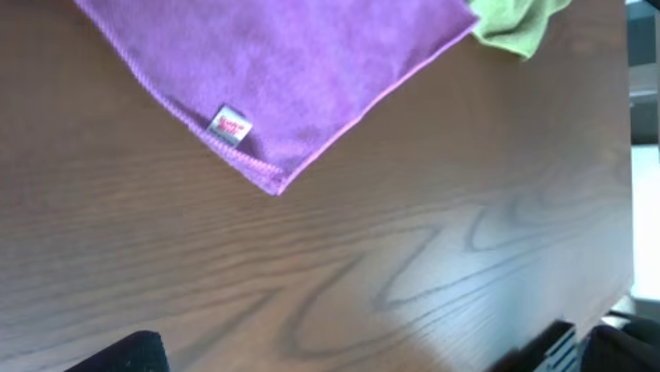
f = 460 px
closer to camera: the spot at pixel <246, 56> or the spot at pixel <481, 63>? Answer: the spot at pixel <246, 56>
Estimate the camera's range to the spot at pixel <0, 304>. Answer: 22.3 cm
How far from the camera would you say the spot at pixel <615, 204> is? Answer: 81.2 cm
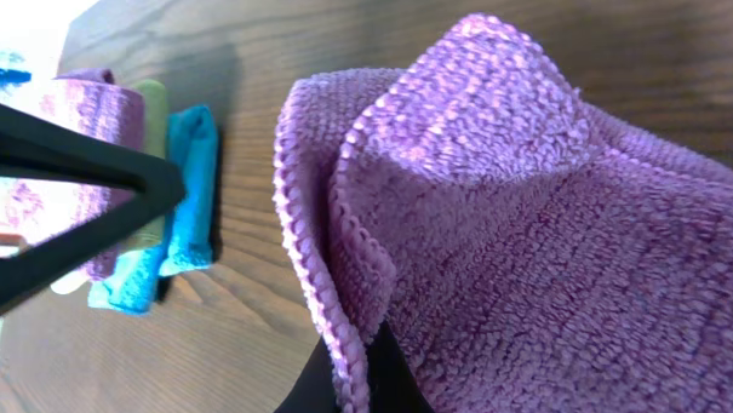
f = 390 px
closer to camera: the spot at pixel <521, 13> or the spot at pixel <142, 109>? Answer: the spot at pixel <521, 13>
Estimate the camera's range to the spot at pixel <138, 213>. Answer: 12.7 cm
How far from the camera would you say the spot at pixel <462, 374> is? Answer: 12.3 cm
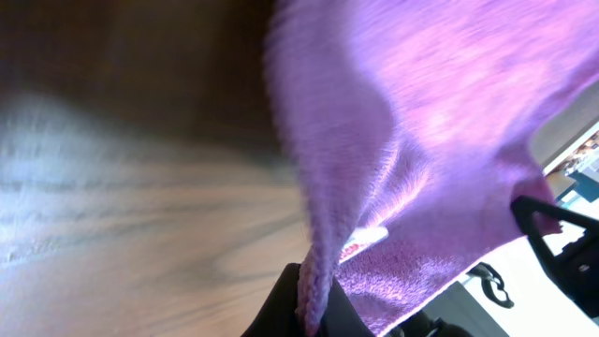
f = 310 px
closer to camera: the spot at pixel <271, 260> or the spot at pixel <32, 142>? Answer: the spot at pixel <32, 142>
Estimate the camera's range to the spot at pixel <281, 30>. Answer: 6.6 cm
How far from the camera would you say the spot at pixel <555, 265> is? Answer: 23.5 cm
